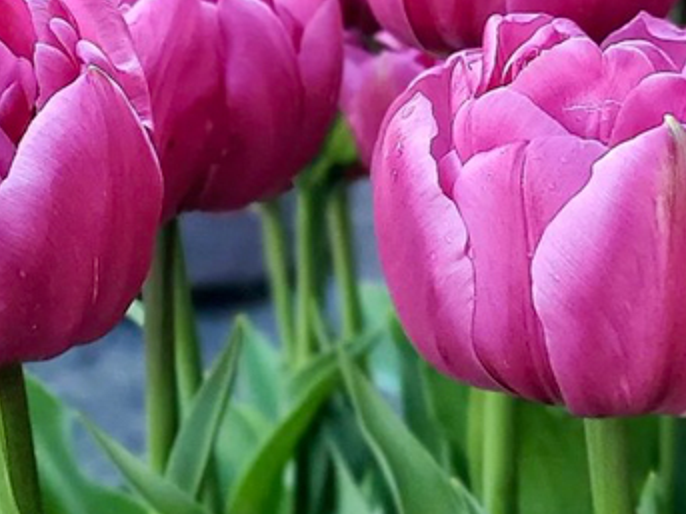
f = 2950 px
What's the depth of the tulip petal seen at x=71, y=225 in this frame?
The depth is 48.0 cm.
